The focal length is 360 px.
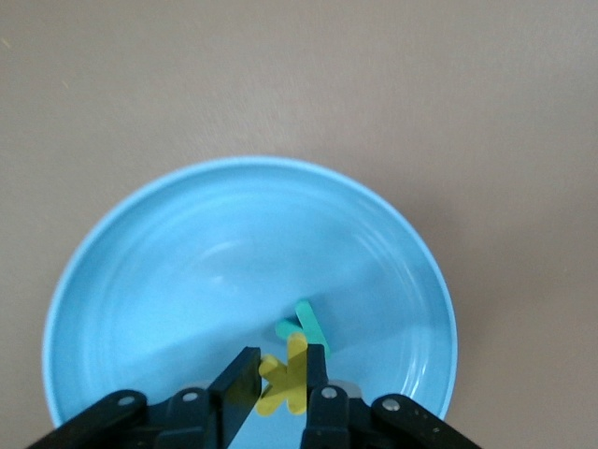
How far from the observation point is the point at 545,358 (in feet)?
0.715

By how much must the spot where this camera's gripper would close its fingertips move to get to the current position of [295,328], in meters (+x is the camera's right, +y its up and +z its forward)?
(0.007, 0.012, 0.019)

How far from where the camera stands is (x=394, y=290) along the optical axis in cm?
19.0

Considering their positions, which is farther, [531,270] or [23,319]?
[531,270]

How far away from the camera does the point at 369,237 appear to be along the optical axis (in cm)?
18.4

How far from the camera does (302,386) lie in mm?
157

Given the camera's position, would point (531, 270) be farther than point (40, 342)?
Yes

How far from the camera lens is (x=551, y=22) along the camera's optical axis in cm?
19.8

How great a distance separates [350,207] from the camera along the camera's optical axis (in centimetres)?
17.9

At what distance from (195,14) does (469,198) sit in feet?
0.574

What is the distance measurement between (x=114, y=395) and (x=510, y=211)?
8.32 inches

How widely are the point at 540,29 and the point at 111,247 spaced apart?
25.3 centimetres

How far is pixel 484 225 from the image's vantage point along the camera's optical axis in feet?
0.676

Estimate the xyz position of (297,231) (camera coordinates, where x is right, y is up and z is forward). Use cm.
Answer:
(-0.2, -0.1, 18.7)

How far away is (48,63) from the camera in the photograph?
0.176m

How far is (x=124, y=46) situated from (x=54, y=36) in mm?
33

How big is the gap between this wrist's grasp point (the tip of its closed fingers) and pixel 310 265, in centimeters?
5.3

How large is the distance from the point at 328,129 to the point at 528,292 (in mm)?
152

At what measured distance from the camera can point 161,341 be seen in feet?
0.610

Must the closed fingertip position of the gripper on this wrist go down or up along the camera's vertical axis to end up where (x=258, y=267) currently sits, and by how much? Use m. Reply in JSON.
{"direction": "up", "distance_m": 0.042}

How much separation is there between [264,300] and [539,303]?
16.3 centimetres

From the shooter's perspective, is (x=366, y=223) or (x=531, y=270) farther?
(x=531, y=270)

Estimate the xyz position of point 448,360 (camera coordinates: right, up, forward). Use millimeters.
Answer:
(75, -67, 184)

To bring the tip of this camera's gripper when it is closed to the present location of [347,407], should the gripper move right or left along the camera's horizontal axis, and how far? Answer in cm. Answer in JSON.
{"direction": "right", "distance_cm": 2.4}

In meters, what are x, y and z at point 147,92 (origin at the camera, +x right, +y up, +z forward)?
(-0.078, 0.069, 0.182)
